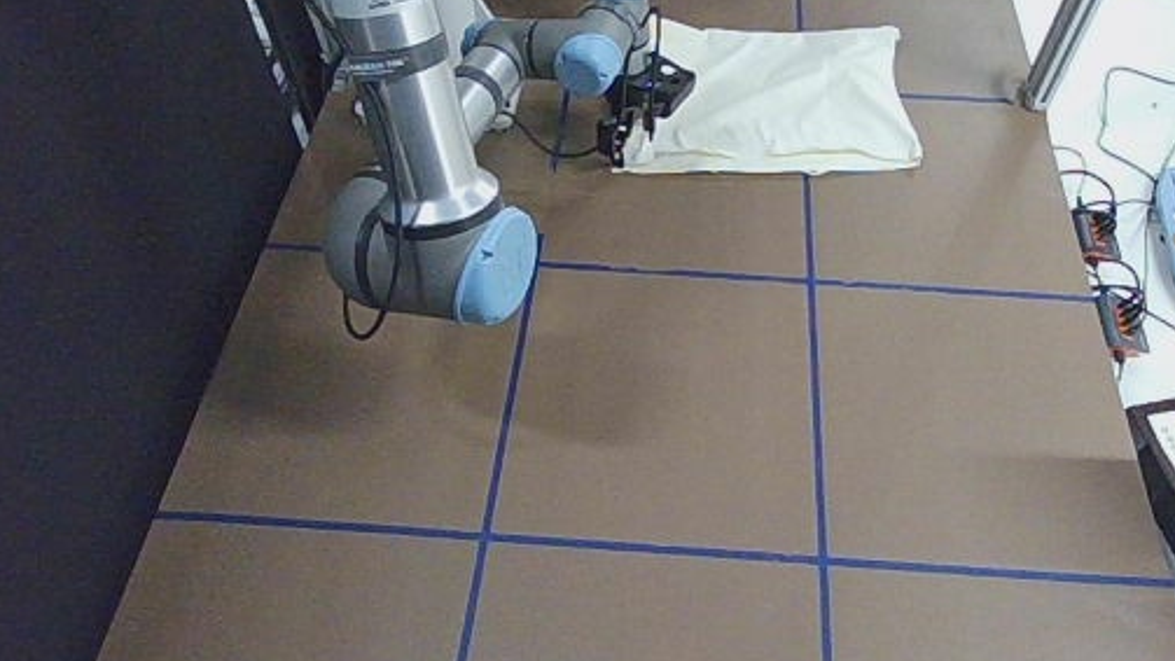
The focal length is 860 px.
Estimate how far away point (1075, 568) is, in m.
1.002
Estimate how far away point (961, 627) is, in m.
0.963
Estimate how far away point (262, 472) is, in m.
1.065
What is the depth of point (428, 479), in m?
1.061
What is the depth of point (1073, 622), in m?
0.967
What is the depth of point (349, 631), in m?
0.958
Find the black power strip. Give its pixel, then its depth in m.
(1122, 311), 1.282 m
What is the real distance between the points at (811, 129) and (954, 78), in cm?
29.2
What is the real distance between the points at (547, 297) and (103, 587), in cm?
63.6
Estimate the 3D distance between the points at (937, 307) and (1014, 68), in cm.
54.3
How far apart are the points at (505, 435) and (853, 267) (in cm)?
54.8
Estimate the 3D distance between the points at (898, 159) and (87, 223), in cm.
109.7
